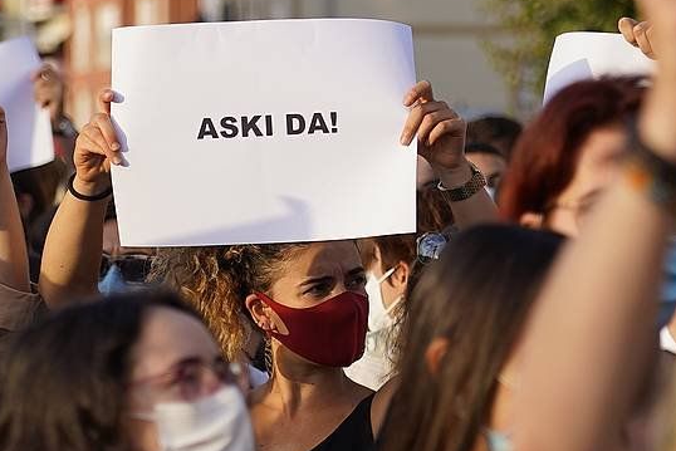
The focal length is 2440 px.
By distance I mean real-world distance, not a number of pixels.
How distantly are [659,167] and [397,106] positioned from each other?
301 centimetres

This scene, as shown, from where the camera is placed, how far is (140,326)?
3636 mm

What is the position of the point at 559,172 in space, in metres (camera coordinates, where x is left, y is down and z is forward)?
(-0.38, -0.09, 4.20)

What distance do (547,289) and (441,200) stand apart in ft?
13.0

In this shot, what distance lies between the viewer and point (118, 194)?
565cm

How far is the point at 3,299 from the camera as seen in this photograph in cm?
582

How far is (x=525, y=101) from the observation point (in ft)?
137

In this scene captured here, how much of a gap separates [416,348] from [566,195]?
0.77 metres

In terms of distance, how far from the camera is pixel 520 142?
428cm

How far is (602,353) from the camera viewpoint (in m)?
2.77

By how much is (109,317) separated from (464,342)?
21.8 inches

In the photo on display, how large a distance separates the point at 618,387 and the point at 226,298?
3.10 m

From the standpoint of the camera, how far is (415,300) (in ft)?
11.8

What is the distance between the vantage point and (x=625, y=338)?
2.78 metres

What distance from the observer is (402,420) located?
3.53 m

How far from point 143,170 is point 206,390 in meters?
2.16

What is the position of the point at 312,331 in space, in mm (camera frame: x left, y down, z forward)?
(59, 242, 5600)

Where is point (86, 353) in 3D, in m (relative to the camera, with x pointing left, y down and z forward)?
(0.37, 0.19, 3.61)
